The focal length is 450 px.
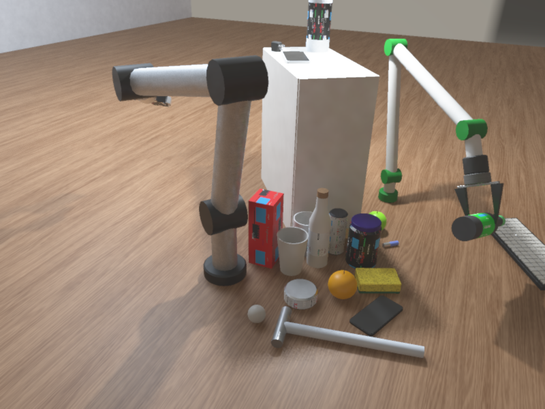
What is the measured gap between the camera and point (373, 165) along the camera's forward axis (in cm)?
191.7

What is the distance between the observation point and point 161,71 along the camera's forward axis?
1.06 metres

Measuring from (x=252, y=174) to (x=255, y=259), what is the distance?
596mm

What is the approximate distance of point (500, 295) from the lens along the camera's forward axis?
47.06 inches

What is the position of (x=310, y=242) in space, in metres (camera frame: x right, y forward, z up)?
(0.106, 1.252, -0.104)

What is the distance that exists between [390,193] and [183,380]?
3.268ft

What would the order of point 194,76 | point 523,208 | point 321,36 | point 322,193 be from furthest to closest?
1. point 523,208
2. point 321,36
3. point 322,193
4. point 194,76

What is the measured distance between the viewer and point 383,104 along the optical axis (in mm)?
2699

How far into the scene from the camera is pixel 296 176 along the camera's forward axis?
131.8 cm

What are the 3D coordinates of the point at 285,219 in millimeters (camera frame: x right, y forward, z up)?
(43, 1457, -47)

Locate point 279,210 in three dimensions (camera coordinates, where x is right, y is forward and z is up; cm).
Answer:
(1.9, 123.2, -1.6)

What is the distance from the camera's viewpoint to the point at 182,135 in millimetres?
2176

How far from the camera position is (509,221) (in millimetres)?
1503

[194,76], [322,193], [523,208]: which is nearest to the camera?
[194,76]

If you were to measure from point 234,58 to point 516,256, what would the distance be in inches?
39.58

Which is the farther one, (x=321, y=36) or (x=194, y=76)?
(x=321, y=36)

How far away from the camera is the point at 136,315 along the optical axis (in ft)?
3.61

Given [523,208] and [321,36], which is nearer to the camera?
[321,36]

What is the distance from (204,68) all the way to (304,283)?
578 mm

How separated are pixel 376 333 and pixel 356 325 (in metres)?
0.05

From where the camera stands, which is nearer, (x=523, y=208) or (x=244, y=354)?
(x=244, y=354)

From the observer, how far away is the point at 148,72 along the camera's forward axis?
110.1cm

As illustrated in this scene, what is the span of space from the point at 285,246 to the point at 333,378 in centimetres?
36.5
